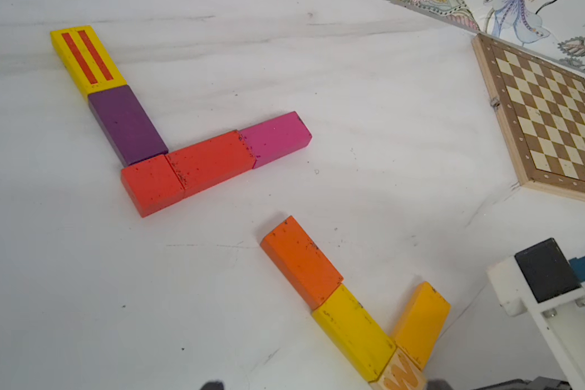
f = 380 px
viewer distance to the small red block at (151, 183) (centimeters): 24.9
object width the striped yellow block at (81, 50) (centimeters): 3.0
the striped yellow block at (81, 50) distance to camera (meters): 0.273
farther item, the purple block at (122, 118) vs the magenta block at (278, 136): magenta block
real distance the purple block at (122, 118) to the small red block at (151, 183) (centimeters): 5.2
